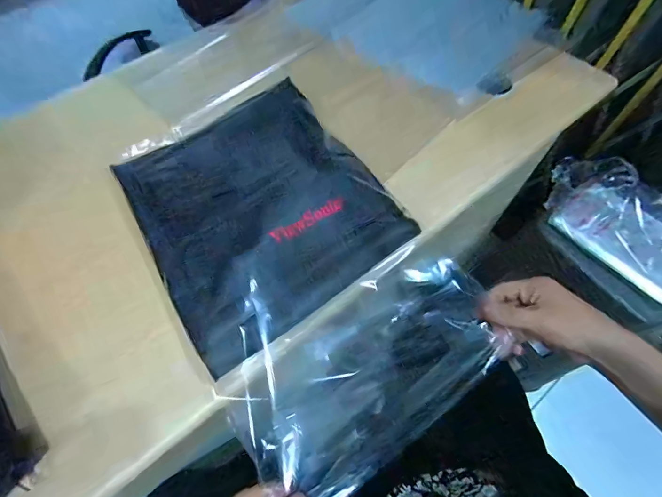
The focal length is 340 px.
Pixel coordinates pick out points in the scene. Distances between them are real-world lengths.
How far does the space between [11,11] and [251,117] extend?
828 millimetres

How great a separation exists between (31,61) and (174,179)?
86.0cm

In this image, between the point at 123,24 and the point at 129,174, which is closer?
the point at 129,174

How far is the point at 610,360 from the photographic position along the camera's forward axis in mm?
309

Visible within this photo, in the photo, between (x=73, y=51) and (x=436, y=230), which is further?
(x=73, y=51)

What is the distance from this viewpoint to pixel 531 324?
1.106 feet

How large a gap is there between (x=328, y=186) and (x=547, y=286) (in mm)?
250

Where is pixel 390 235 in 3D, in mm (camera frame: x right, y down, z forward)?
(66, -14, 377)

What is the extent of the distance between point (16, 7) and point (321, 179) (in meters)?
0.972

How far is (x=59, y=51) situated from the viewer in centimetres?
90.5

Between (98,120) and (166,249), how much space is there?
11.37 inches

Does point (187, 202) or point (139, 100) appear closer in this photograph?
point (187, 202)

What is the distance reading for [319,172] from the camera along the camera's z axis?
387 mm

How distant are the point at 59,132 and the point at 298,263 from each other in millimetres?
414

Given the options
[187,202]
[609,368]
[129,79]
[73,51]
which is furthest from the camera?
[73,51]

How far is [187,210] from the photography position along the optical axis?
15.48 inches

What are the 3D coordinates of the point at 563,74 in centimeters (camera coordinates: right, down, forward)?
(31.5, -23.5, 45.5)

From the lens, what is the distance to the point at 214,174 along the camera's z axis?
0.415 metres

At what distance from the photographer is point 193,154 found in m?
0.431

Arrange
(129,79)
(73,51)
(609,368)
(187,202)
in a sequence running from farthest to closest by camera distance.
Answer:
(73,51) → (129,79) → (187,202) → (609,368)

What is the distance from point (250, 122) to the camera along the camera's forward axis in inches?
17.42

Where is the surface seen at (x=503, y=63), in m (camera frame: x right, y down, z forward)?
(0.255, -0.274, 0.498)

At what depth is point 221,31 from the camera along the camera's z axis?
0.567m
